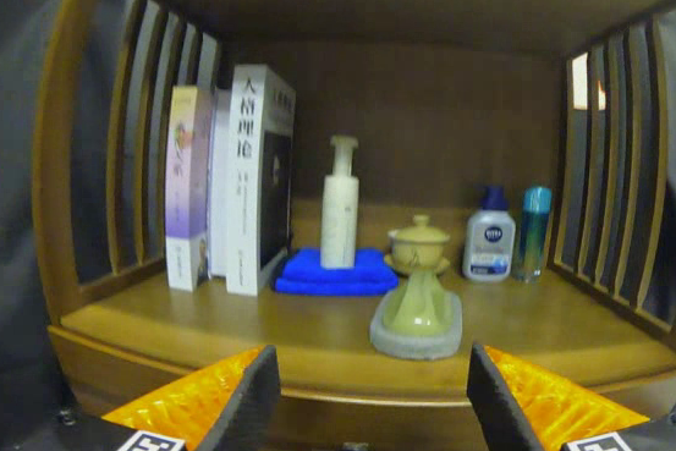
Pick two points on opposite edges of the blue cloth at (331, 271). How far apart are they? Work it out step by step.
Real size ≈ 12.0 cm
Edges: (281, 271), (393, 271)
Size in pixels = 393 − 281 = 112 px
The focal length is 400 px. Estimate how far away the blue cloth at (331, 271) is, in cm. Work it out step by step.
Depth = focal length × real size / size in pixels = 400 × 12.0 / 112 = 42.9 cm
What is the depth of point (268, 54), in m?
0.570
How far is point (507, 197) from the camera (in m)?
0.582
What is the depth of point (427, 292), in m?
0.306
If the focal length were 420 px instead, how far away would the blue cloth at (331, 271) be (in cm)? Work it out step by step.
Depth = focal length × real size / size in pixels = 420 × 12.0 / 112 = 45.0 cm
